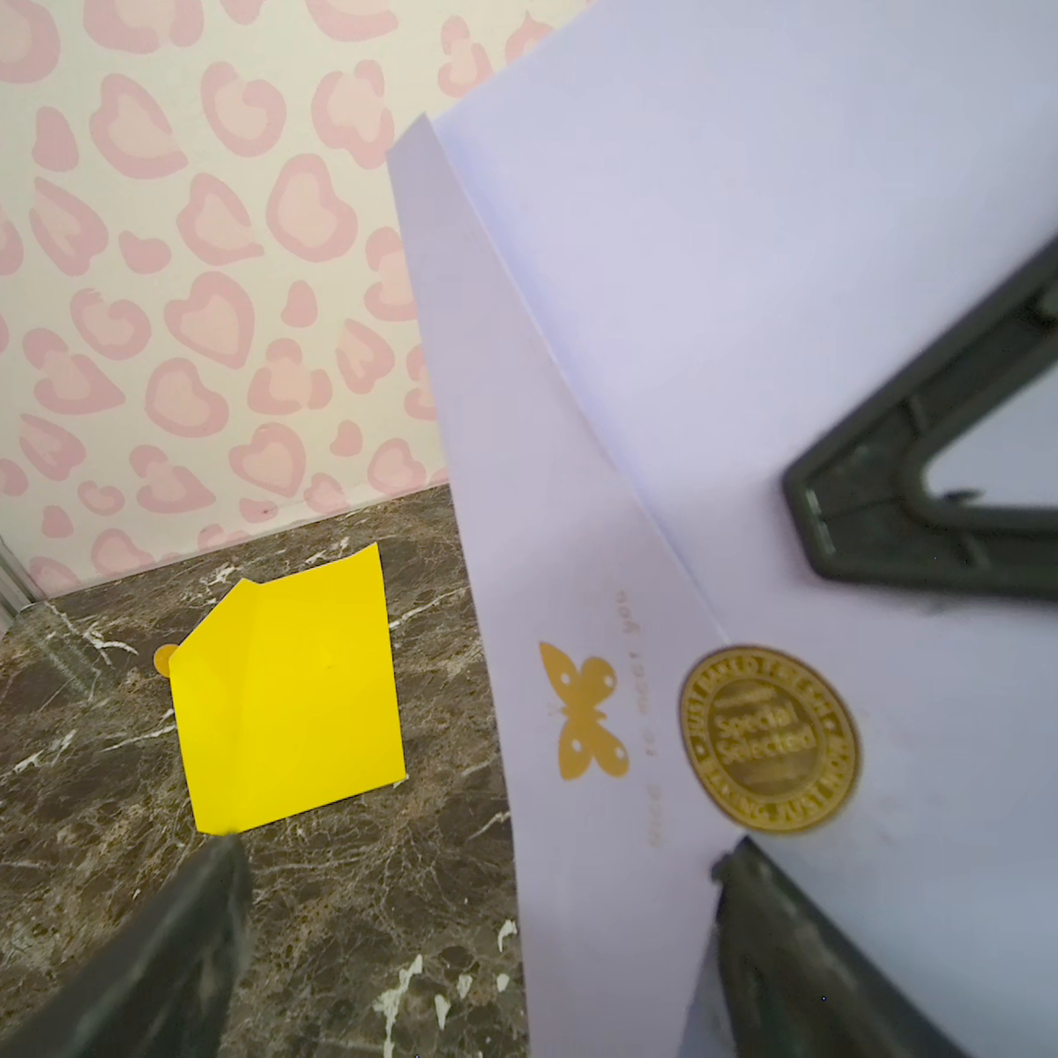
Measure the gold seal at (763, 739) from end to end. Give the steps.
Actual span ≈ 2.2 cm
Opposite edges: (692, 763), (847, 711)
Apparent span = √((847 - 692)² + (763 - 711)²) = 163 px
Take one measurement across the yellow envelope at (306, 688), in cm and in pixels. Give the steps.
Actual span ≈ 14.3 cm
Opposite edges: (176, 720), (392, 667)
Apparent span = √((392 - 176)² + (720 - 667)²) = 222 px
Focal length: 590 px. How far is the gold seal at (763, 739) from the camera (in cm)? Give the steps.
Distance from the camera = focal length × actual span / apparent span = 590 × 2.2 / 163 = 8.0 cm
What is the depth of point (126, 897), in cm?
33.7
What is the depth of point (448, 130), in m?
0.111
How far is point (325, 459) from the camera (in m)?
0.581
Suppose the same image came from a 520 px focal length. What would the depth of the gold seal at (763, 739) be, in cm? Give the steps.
Distance from the camera = focal length × actual span / apparent span = 520 × 2.2 / 163 = 7.0 cm
